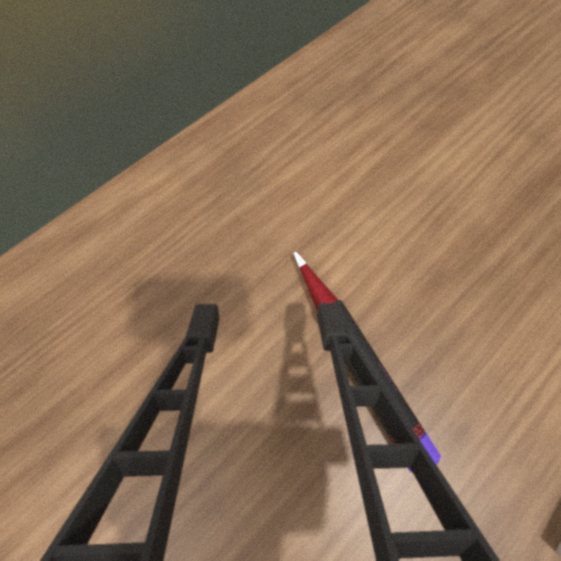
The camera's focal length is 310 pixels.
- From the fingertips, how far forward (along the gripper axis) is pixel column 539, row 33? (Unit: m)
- Looks like 0.209 m.
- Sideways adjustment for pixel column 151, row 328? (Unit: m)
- 0.067 m left or so.
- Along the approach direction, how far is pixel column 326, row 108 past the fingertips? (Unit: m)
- Pixel column 326, row 108: 0.160 m.
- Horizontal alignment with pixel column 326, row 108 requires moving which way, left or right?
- Should be right.
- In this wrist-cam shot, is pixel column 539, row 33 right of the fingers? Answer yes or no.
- yes
